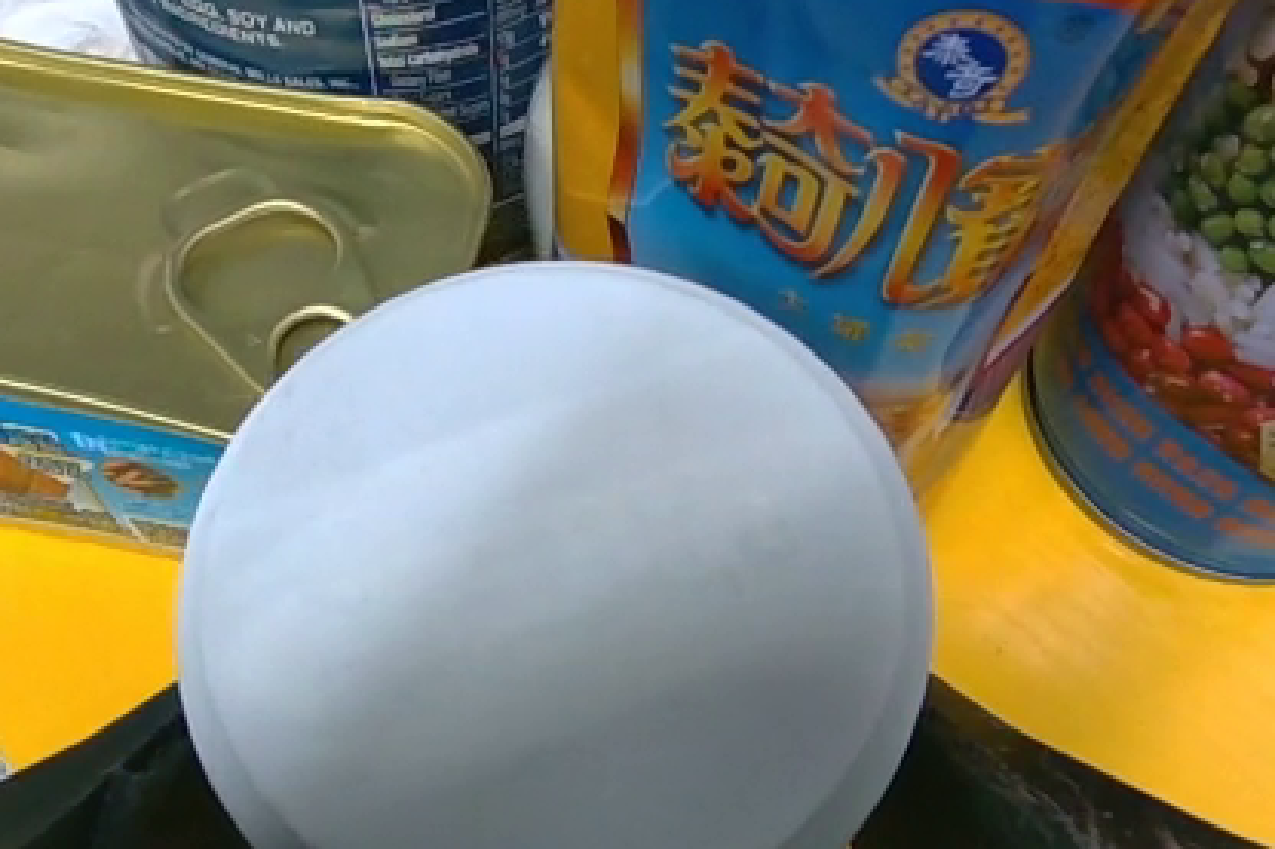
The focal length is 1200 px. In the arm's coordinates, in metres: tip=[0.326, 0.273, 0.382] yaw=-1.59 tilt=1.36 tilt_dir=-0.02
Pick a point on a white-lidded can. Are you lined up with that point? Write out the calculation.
White-lidded can: pixel (553, 617)
Where the gripper would land, going straight down: (563, 657)
Error right in the picture ~ -0.002 m
Error up in the picture ~ -0.016 m (as if seen from straight overhead; perspective puts the point's pixel above the landing spot)
Picture right, in the arm's axes = (cos(yaw), sin(yaw)) = (cos(-1.59), sin(-1.59)) = (-0.019, -1.000)
Picture up, in the arm's axes = (-sin(yaw), cos(yaw)) = (1.000, -0.019)
Move = error right * picture right + error up * picture up = -0.002 * (-0.019, -1.000) + (-0.016) * (1.000, -0.019) = (-0.016, 0.002) m
New position = tip + move = (0.326, 0.273) + (-0.016, 0.002) = (0.310, 0.275) m
Length of the move = sqrt((-0.016)**2 + 0.002**2) = 0.016 m
Lined up (within 0.02 m)? 0.016 < 0.02, so yes
